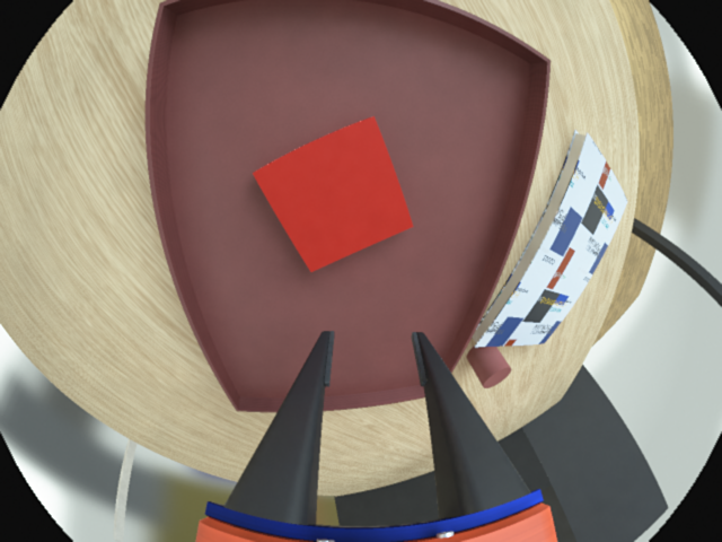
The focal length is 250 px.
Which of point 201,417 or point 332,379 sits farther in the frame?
point 201,417

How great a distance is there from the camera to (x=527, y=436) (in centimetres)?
58.8

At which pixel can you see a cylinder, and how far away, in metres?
(489, 365), 0.188 metres

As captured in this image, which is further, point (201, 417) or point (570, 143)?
point (201, 417)

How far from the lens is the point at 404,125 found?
0.326 feet

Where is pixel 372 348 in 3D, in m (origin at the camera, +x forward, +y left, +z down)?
(0.177, -0.009, 0.058)

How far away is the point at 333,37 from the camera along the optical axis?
0.07m

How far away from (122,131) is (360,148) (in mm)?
129

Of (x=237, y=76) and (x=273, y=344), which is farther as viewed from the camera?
(x=273, y=344)

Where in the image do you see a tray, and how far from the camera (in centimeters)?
[300, 92], 8.4 centimeters

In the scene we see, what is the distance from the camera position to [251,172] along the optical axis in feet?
0.32

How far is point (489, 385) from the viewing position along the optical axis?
0.19 m

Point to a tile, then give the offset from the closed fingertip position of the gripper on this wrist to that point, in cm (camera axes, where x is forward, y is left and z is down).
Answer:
(336, 193), offset (-1.9, 1.7, -6.7)

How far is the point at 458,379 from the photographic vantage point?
244mm

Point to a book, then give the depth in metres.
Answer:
(557, 251), 0.151 metres

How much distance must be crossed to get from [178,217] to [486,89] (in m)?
0.17

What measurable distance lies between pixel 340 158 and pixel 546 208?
152mm

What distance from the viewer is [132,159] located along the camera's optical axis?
0.259 ft

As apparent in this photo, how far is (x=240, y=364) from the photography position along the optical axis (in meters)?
0.16

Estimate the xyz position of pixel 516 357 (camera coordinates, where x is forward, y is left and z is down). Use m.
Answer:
(0.253, -0.195, 0.109)

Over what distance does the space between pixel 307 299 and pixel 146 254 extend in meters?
0.11
